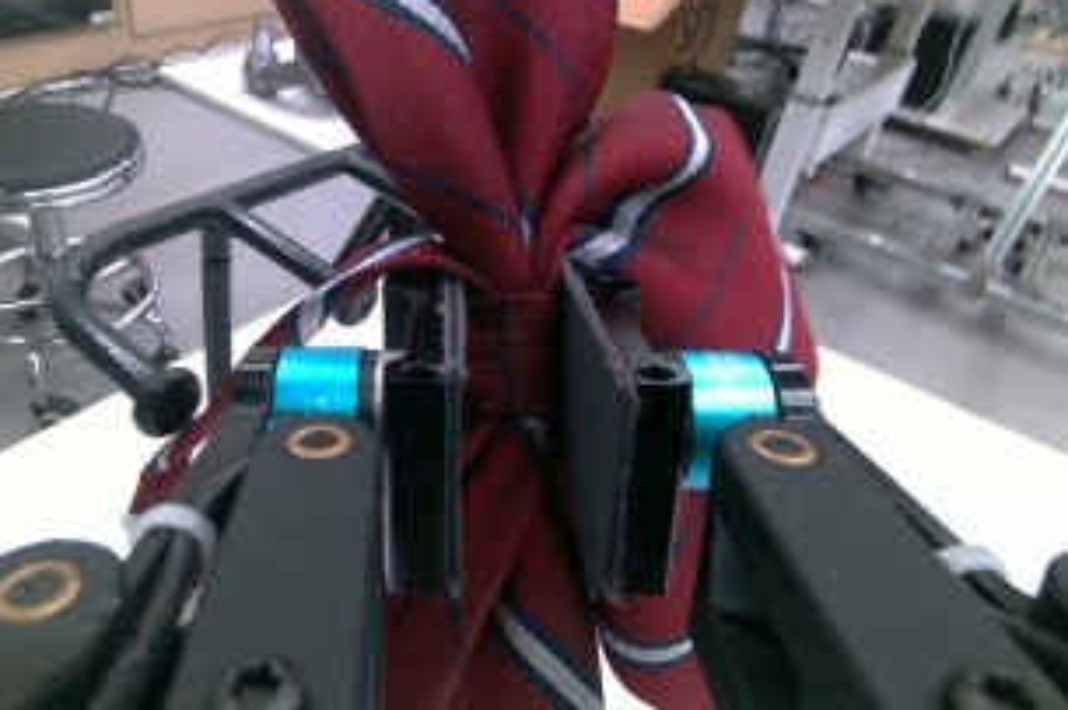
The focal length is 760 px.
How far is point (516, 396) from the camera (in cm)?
10.2
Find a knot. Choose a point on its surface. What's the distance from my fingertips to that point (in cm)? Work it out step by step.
Where the fingertips would meet: pixel (495, 340), depth ≈ 11.4 cm
Knot: pixel (509, 320), depth ≈ 10.2 cm
Forward = object depth − fingertip depth = 10.2 − 11.4 = -1.2 cm
Right of the fingertips ≈ 0.1 cm
Down from the fingertips ≈ -0.3 cm
Distance = √(forward² + right² + down²) = √((-1.2)² + 0.1² + (-0.3)²) = 1.2 cm
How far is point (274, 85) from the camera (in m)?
2.377
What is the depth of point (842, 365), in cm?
51.1
